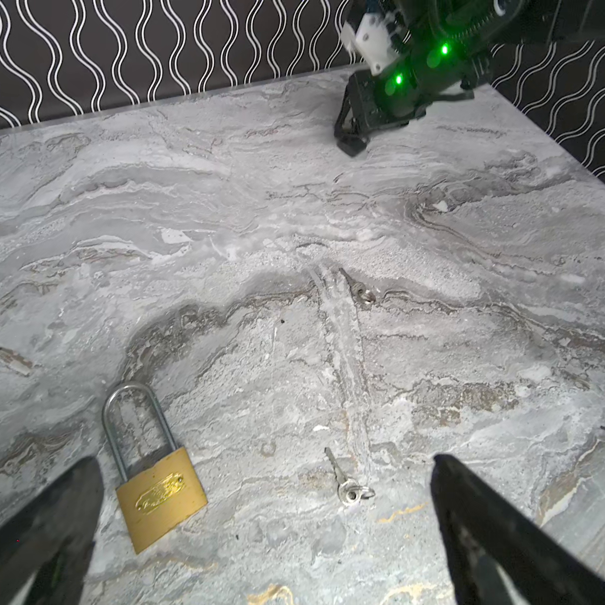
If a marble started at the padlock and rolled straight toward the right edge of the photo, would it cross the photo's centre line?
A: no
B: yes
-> B
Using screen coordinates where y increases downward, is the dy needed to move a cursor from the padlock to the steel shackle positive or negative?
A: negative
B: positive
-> A
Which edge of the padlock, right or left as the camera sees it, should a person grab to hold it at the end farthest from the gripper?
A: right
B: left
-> B
